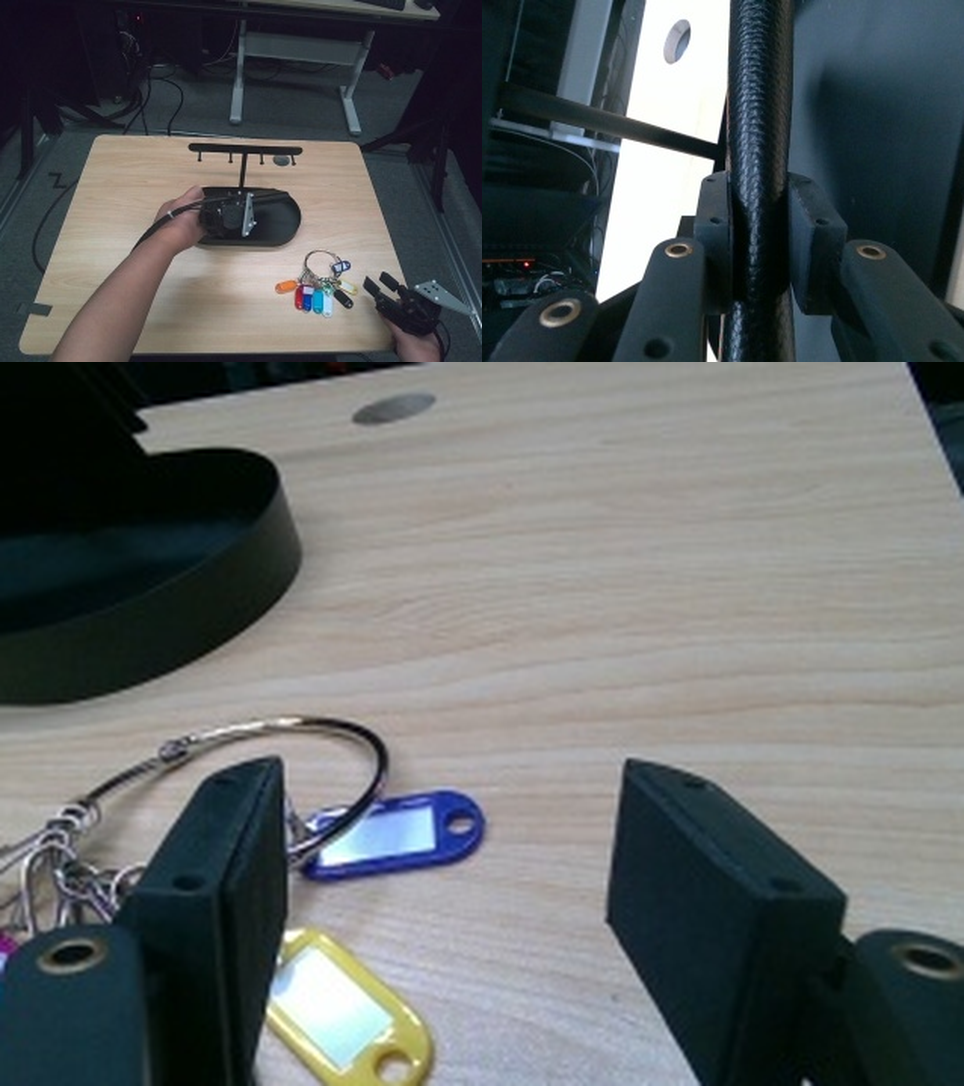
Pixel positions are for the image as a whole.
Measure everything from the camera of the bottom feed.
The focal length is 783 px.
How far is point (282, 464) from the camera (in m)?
0.419
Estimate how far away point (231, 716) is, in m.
0.248
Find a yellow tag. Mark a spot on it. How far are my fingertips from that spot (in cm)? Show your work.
Where the fingertips would meet: at (448, 854), depth ≈ 11.2 cm
Yellow tag: at (346, 1019), depth ≈ 15.3 cm
Ahead = object depth - fingertip depth = 15.3 - 11.2 = 4.1 cm
Right of the fingertips ≈ -1.7 cm
Down from the fingertips ≈ 3.5 cm
Straight-line distance = √(ahead² + right² + down²) = √(4.1² + (-1.7)² + 3.5²) = 5.7 cm
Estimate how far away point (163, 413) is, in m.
0.554
